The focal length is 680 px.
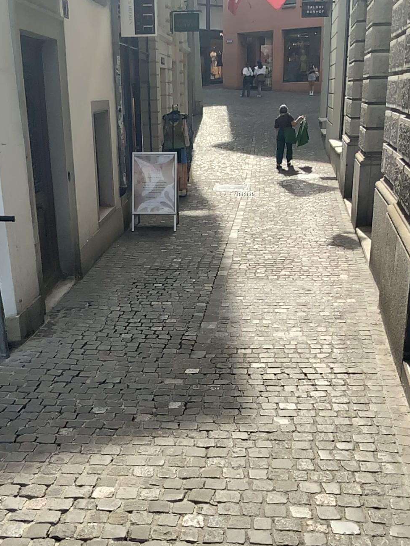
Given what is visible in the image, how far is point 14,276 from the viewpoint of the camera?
4.90 metres

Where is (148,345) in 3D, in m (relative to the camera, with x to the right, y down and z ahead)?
(-0.41, 0.53, 4.85)

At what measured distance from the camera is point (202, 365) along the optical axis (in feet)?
14.7

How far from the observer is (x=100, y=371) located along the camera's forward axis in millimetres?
4388

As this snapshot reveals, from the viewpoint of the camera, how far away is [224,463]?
317 cm

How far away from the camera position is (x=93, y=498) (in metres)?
2.84

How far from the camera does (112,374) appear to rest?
14.2 feet

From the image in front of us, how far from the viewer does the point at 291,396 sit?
398 centimetres

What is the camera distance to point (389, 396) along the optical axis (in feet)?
12.9

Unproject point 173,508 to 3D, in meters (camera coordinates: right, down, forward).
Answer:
(-0.13, 0.98, 2.77)

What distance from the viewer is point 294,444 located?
3.37m
